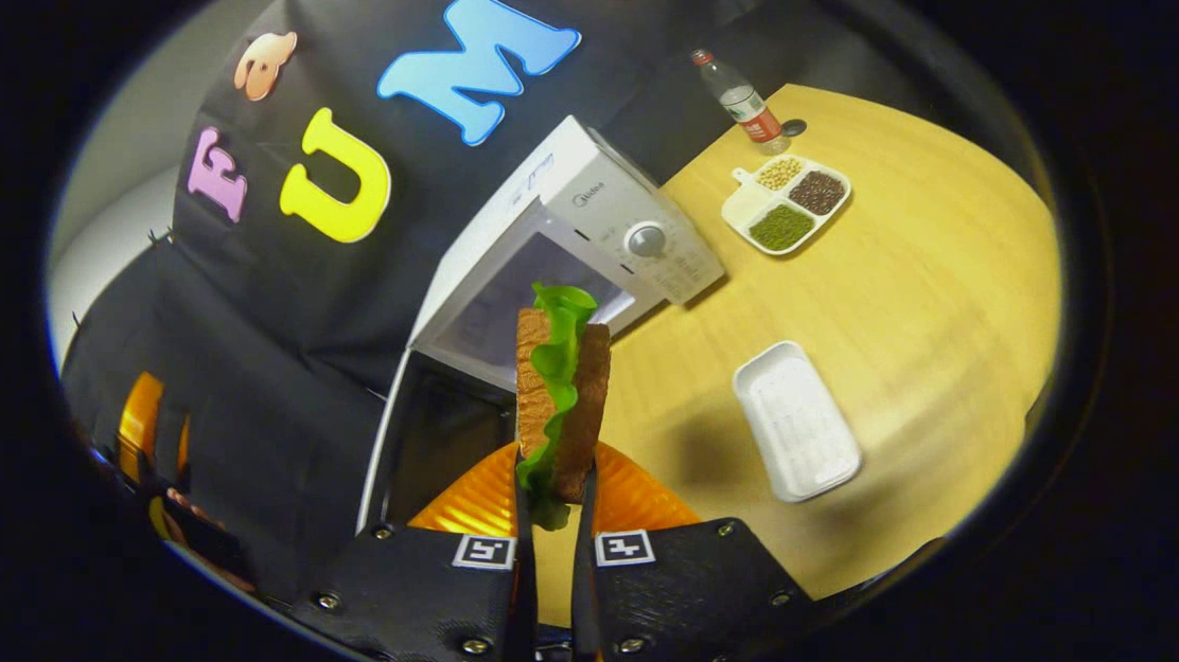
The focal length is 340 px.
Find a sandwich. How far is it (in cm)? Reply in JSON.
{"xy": [568, 398], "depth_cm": 10.7}
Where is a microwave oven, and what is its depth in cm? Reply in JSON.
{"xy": [577, 227], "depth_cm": 32.6}
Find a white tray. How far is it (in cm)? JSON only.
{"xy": [804, 439], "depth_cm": 20.5}
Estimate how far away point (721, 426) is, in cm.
28.8
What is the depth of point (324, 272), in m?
0.731
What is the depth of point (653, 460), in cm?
32.6
